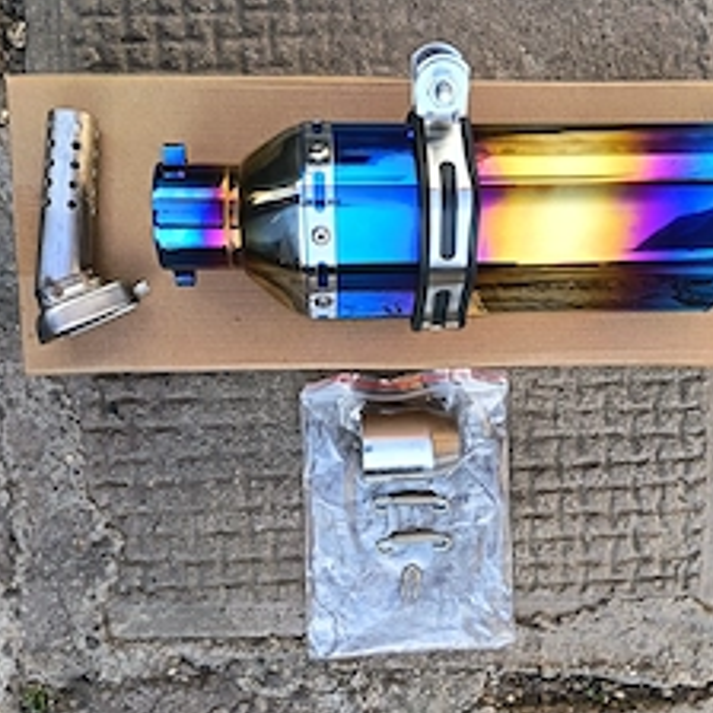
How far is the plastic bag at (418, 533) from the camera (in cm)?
60.9
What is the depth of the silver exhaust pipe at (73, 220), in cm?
47.4
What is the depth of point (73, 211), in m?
0.446
